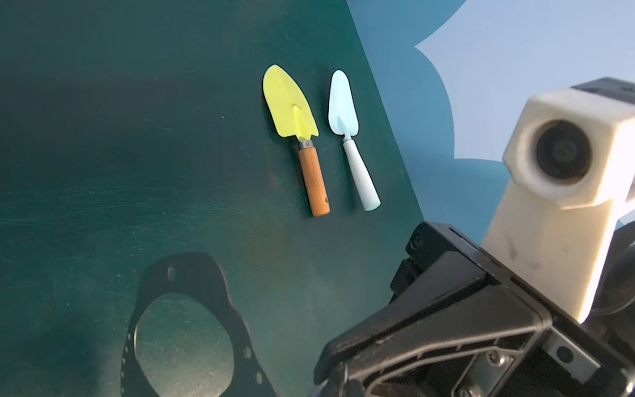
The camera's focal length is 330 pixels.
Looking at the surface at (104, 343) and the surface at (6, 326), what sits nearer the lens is the surface at (6, 326).
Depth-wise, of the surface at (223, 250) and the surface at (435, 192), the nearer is the surface at (223, 250).
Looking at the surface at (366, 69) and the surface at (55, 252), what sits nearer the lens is the surface at (55, 252).
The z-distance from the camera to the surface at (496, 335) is 11.7 cm.
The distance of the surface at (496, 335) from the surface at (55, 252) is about 26.6 cm.
